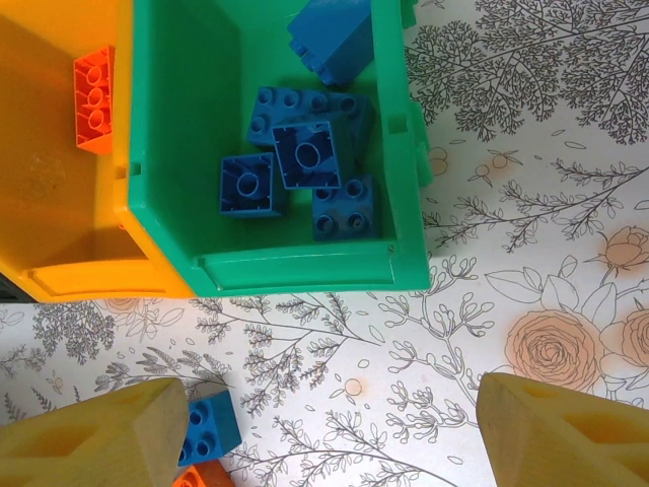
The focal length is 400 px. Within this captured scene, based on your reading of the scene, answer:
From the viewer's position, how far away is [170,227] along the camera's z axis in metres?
0.178

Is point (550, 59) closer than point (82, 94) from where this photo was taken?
Yes

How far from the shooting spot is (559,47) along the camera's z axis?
19.0cm

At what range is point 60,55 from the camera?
262 millimetres

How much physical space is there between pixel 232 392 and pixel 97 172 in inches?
7.17

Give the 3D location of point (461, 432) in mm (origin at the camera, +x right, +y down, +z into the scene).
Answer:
(64, 91, 188)

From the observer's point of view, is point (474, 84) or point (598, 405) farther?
point (474, 84)

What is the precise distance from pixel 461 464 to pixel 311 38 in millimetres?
221

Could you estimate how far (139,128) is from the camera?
6.74 inches

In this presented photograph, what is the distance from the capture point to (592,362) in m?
0.173

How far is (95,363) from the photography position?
271mm

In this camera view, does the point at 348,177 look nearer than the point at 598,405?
No

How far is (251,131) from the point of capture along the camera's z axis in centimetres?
21.1

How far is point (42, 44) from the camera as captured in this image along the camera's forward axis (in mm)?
250

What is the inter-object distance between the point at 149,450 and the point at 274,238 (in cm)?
15.8

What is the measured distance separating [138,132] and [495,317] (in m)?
0.184

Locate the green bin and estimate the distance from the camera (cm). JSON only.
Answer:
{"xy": [304, 272], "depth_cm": 18.2}

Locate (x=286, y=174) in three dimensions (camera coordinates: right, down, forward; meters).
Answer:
(-0.020, -0.033, 0.190)
